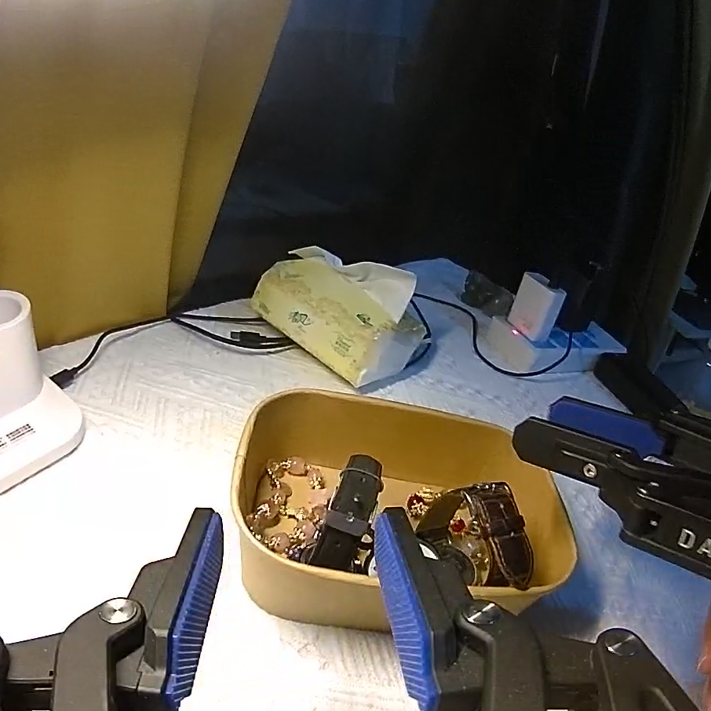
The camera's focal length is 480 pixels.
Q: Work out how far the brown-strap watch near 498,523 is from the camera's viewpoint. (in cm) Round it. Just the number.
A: 18
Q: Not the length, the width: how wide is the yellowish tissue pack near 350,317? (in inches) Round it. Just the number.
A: 3
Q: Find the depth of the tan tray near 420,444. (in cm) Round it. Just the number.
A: 27
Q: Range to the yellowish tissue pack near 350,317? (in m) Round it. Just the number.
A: 0.35
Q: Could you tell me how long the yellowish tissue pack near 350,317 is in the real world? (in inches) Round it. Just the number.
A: 5
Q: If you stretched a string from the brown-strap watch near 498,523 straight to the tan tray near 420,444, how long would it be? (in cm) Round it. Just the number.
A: 9
